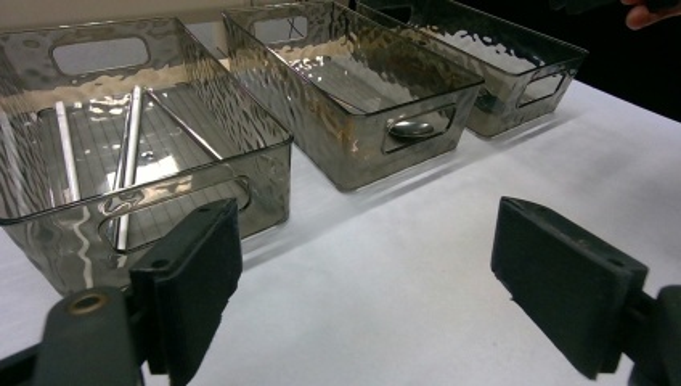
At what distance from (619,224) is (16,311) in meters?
0.450

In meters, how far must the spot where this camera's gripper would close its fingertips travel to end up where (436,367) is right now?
0.136

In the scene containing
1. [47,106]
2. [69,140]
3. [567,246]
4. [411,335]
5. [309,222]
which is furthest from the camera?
[47,106]

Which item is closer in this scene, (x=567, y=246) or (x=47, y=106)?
(x=567, y=246)

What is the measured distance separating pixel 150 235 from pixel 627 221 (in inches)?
15.64

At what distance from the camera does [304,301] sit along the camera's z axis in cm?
22.5

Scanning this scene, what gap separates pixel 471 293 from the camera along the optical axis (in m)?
0.240

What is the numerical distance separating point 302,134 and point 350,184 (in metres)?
0.070

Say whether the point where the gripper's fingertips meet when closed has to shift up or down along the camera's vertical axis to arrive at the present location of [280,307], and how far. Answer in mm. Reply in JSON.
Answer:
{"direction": "down", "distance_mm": 65}

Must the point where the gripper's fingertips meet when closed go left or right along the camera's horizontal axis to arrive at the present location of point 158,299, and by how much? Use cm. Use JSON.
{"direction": "left", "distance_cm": 4.2}

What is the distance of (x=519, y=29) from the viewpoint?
456 mm

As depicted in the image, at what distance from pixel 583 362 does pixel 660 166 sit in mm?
437

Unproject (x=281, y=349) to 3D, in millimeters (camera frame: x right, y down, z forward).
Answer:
(-34, 90, 201)

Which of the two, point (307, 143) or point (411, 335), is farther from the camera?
point (307, 143)

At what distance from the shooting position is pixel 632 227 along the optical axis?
302mm

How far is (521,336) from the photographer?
219 millimetres

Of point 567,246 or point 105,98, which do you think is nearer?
point 567,246

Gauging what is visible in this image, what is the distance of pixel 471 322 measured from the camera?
22.4cm

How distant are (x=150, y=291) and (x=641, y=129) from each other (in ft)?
1.861

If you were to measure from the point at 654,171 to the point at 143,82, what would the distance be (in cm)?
56.7

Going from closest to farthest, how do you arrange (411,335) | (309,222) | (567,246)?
(567,246)
(411,335)
(309,222)

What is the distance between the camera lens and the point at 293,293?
9.02 inches

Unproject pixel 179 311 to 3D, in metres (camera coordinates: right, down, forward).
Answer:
(-0.030, 0.022, 0.064)

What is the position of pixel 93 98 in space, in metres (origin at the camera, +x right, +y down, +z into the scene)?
(-0.264, -0.101, 0.370)

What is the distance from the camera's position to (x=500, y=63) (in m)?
0.491

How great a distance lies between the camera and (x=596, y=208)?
1.041ft

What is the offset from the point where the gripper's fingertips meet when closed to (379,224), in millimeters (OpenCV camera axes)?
(22, 17, 167)
